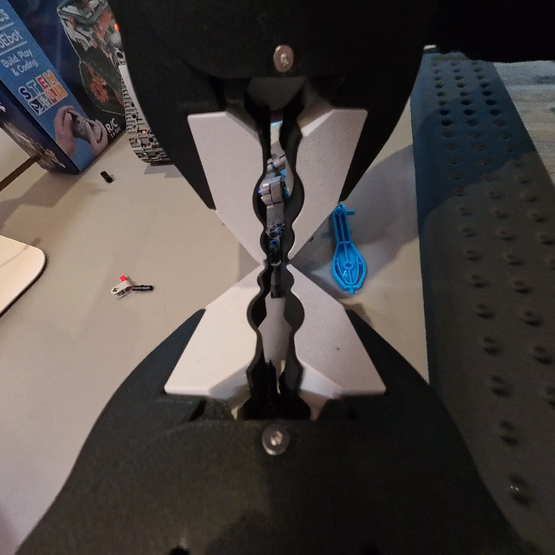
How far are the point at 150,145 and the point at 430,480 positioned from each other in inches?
13.45

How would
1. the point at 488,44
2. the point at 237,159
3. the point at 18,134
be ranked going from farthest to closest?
1. the point at 18,134
2. the point at 488,44
3. the point at 237,159

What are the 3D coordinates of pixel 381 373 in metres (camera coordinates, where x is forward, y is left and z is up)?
(0.067, -0.030, -0.027)

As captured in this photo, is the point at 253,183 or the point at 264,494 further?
the point at 253,183

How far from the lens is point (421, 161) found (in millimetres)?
237

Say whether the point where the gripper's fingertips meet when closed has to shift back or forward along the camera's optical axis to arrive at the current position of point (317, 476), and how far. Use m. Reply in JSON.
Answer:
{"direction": "back", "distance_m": 0.108}

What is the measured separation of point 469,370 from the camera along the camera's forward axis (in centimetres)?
13.1

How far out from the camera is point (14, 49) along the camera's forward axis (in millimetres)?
226

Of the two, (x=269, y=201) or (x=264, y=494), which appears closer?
(x=264, y=494)

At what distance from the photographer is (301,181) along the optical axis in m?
0.100

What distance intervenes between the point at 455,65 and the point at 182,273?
1.421 ft

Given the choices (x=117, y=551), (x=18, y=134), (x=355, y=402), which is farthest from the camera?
(x=18, y=134)

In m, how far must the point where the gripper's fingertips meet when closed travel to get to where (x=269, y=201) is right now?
0.059

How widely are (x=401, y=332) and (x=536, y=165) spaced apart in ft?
0.643

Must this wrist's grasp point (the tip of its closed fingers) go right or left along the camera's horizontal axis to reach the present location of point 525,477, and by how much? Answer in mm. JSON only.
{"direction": "right", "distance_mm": 112}

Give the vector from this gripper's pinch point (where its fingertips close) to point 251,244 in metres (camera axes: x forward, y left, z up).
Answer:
(-0.029, 0.014, 0.002)

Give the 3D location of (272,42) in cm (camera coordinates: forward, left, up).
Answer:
(6.2, 0.1, 6.3)

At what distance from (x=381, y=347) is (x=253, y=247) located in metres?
0.079

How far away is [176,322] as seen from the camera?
0.601ft

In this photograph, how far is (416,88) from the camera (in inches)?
11.79

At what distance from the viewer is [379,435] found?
5.0cm

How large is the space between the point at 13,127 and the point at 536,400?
50.5cm

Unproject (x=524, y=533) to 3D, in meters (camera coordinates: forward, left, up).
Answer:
(0.097, -0.103, -0.106)

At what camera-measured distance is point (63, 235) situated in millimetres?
249

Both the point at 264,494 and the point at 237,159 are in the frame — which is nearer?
the point at 264,494

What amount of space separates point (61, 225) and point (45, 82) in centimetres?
15.5

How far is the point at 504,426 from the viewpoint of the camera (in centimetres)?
11.5
